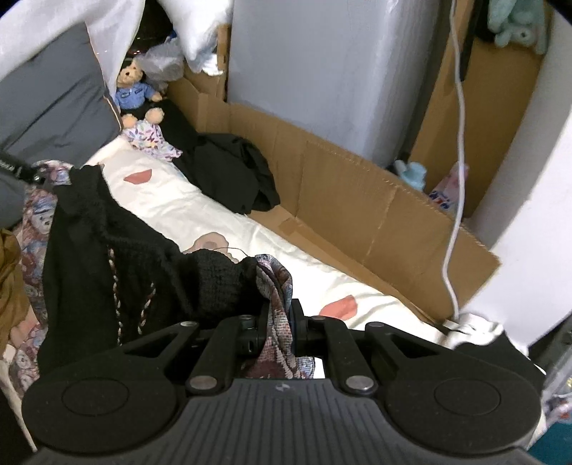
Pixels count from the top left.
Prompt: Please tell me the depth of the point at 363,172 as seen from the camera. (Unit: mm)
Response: 464 mm.

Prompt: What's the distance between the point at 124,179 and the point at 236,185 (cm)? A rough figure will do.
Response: 31 cm.

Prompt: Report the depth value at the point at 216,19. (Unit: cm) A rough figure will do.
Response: 51 cm.

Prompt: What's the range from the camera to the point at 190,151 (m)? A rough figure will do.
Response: 0.68 m.

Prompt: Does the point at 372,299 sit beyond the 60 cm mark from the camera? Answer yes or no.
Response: No.

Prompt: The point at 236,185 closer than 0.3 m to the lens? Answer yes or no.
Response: No.

